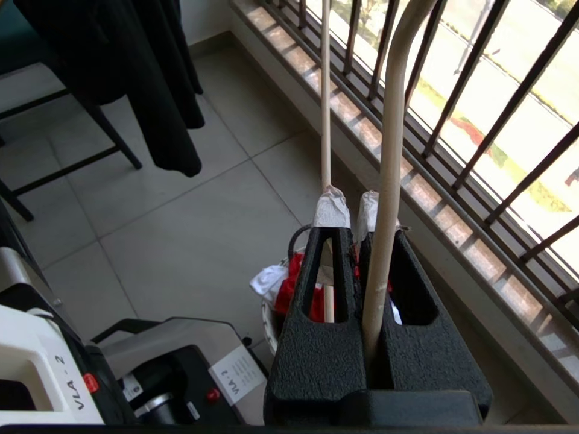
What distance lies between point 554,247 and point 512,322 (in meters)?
0.218

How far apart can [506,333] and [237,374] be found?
72.2 centimetres

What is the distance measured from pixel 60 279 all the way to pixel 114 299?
0.206 m

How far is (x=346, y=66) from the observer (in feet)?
4.009

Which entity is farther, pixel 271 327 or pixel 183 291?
pixel 183 291

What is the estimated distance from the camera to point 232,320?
1.240 m

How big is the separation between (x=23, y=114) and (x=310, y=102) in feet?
3.886

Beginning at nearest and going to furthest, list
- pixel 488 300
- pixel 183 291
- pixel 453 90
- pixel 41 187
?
pixel 453 90
pixel 488 300
pixel 183 291
pixel 41 187

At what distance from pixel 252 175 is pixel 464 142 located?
0.768 metres

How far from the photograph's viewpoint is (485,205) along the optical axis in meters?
1.001

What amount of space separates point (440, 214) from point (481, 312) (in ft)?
1.030

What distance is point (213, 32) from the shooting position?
1697 millimetres

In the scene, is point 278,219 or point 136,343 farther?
point 278,219

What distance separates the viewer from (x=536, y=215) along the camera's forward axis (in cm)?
91.4

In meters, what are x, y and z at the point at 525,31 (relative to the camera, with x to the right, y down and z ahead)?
(0.428, -0.338, 0.677)

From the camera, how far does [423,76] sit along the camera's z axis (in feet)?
3.255

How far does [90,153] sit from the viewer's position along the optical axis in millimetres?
1561

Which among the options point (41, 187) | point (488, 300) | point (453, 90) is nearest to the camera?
point (453, 90)

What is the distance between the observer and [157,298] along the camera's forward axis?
1291 millimetres

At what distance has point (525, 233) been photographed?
37.99 inches

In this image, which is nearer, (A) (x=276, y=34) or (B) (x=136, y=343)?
(B) (x=136, y=343)

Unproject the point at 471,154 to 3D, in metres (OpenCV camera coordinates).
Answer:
(0.475, -0.164, 0.986)

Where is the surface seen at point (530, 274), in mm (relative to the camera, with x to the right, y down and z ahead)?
(598, 143, 926)
